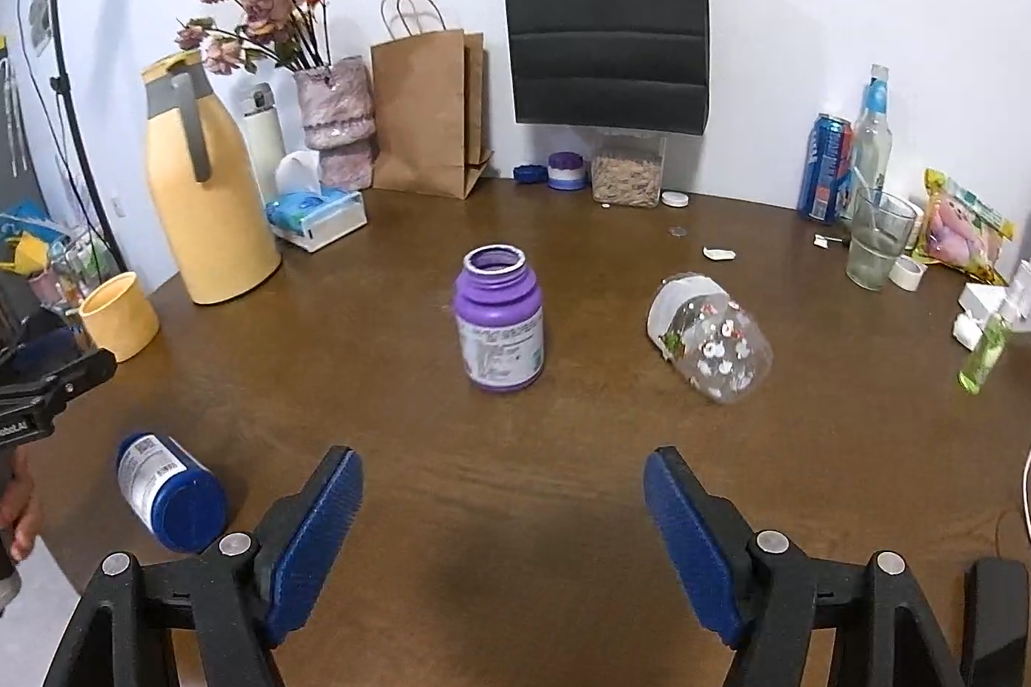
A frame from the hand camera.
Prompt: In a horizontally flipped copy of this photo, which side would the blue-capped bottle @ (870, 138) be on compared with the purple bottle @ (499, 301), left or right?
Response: left

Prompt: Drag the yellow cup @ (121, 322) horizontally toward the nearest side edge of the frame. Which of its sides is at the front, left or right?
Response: left

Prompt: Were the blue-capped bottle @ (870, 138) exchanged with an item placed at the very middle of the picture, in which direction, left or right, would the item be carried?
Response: right

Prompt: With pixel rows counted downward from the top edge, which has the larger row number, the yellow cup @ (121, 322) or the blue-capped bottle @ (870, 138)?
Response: the yellow cup

